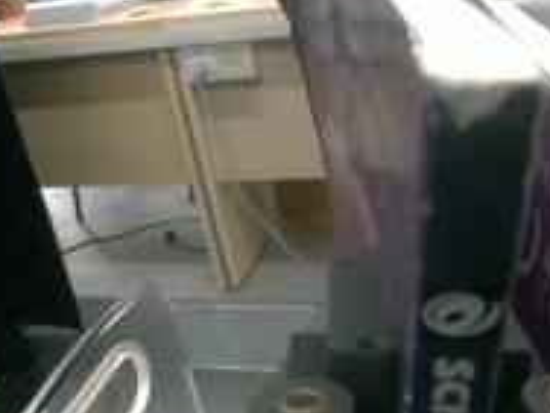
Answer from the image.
quick check: the spot at pixel <270, 221> or the spot at pixel <200, 393> closer to cam?
The spot at pixel <200, 393>.
quick check: the spot at pixel <124, 42> or the spot at pixel <188, 247> closer to cam?
The spot at pixel <124, 42>.
quick check: the spot at pixel <74, 408> or the spot at pixel <144, 177> closer to cam?
The spot at pixel <74, 408>.
